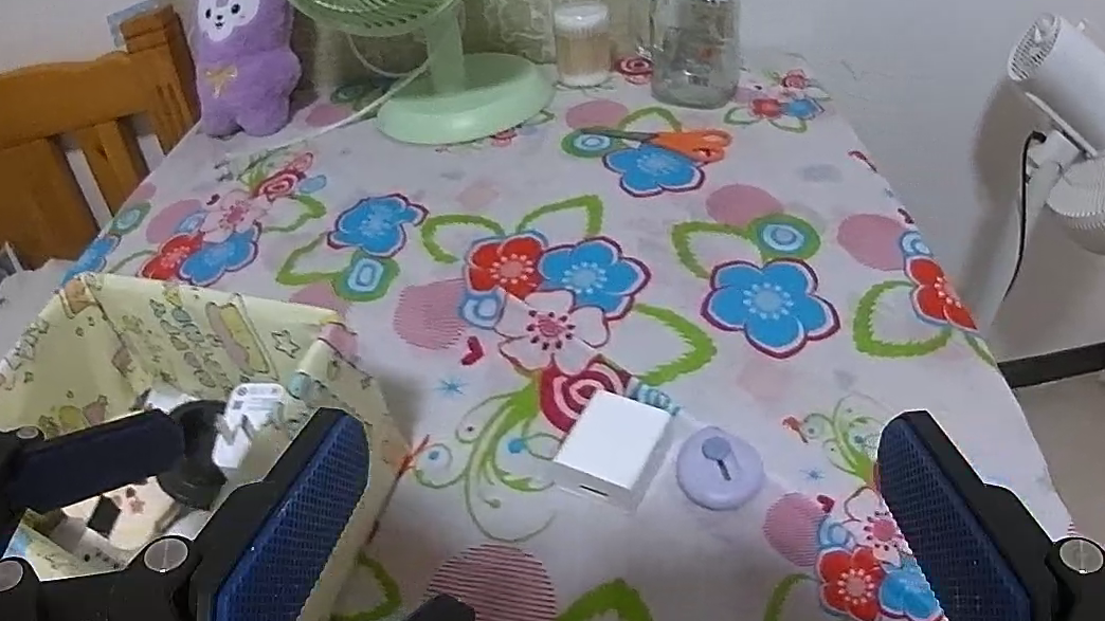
### If every pixel's x were replaced by width minus x, which side would the small lilac round case at pixel 720,467 land on, right or left?
Left

### To spot the yellow patterned fabric box at pixel 203,330 near the beginning of an edge-to-edge sweep of the photo, should the sweep begin at the left or right edge?
Left

